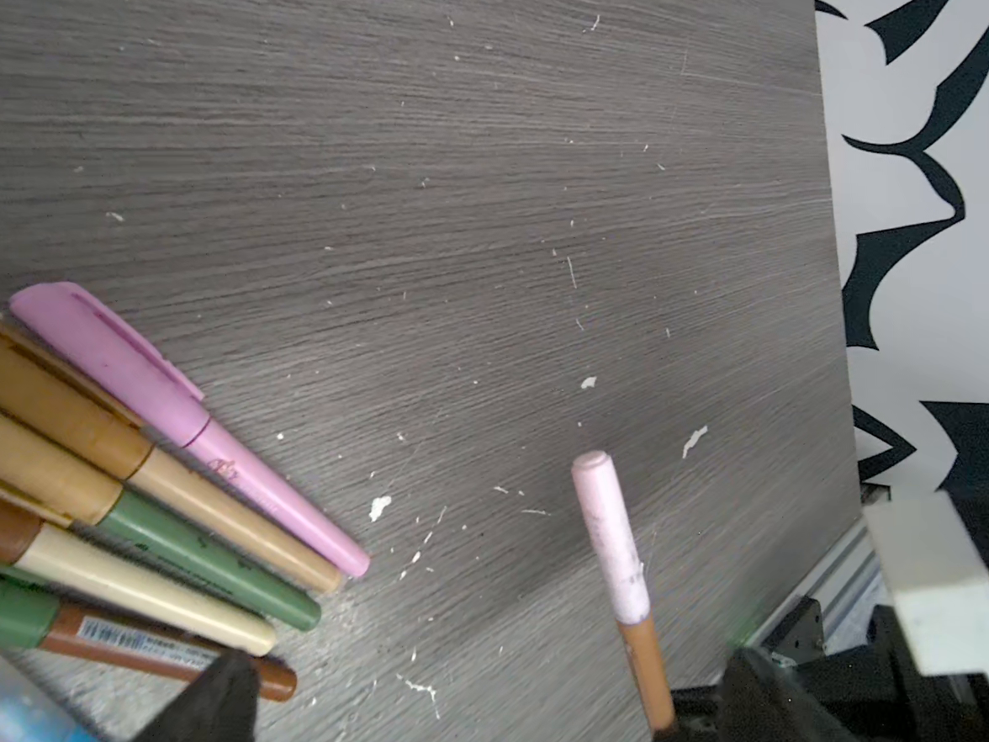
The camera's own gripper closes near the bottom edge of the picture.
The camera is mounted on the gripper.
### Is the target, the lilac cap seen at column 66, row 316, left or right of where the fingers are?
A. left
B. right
A. left

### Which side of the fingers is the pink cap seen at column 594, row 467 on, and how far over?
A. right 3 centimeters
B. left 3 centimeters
A. right 3 centimeters

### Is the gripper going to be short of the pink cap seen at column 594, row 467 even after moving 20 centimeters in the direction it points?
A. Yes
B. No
B. No

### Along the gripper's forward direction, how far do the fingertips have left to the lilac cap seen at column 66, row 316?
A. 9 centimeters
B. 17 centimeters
A. 9 centimeters

